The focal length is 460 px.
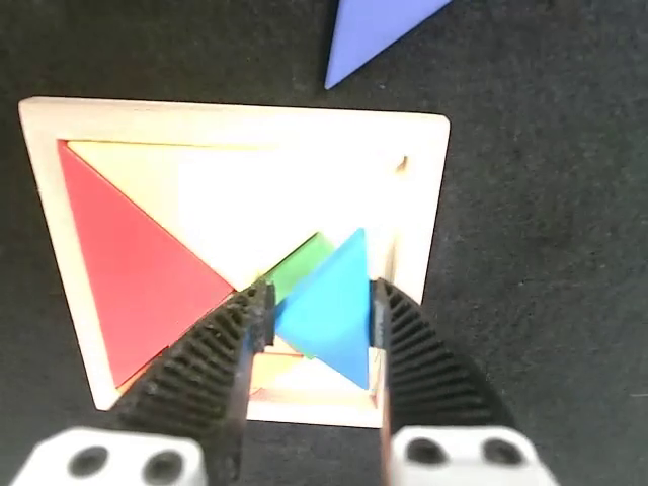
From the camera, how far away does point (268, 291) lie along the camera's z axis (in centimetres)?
12.7

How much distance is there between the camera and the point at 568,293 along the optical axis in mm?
171

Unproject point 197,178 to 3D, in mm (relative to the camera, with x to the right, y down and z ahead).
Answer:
(-38, -18, 144)

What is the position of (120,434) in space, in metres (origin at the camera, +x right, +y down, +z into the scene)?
(-0.034, 0.034, 0.080)

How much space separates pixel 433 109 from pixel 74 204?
11.6 cm

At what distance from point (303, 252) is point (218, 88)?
0.190 feet

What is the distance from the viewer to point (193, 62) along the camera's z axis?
5.24 inches

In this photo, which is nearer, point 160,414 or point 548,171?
point 160,414

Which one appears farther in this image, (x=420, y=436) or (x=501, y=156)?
(x=501, y=156)

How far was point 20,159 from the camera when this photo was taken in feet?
0.475

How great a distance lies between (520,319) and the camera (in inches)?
6.92

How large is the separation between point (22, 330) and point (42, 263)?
33 mm

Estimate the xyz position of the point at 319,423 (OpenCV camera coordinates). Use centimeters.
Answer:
(0.1, 8.1, 20.0)

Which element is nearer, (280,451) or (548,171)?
(548,171)

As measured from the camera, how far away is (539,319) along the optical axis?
0.577 ft

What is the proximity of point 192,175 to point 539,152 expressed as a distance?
0.360 feet

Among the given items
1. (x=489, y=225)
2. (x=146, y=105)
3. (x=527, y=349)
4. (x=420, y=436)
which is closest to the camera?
(x=420, y=436)

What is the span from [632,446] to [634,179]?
0.443 feet

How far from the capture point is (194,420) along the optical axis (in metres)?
0.084

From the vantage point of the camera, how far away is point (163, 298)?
16.2 cm

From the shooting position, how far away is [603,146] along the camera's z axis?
146 millimetres

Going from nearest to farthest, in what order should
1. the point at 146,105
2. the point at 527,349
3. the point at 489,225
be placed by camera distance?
1. the point at 146,105
2. the point at 489,225
3. the point at 527,349

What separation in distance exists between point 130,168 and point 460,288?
0.120 meters
